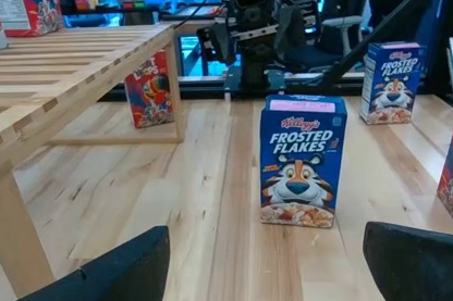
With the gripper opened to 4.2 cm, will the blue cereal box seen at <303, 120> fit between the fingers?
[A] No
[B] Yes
[A] No
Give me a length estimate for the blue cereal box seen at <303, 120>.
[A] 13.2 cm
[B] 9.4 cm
[A] 13.2 cm
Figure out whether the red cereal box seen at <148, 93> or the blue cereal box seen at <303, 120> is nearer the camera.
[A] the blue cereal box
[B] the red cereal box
[A] the blue cereal box
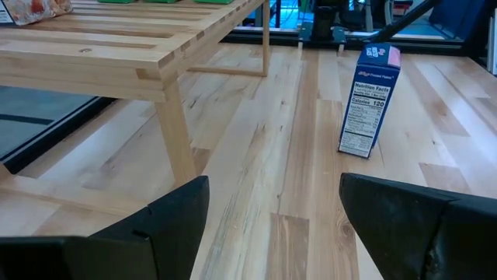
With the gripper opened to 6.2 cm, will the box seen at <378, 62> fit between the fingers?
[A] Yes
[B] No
[A] Yes
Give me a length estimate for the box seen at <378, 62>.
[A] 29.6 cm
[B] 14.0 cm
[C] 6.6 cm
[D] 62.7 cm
[B] 14.0 cm
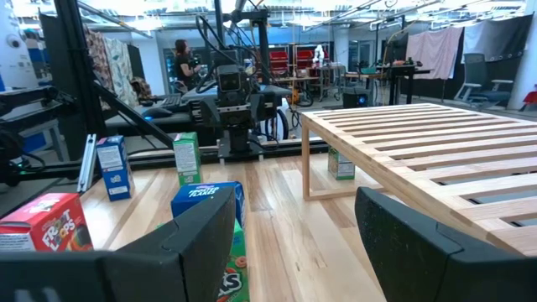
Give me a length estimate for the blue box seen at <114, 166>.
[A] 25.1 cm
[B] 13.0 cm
[B] 13.0 cm
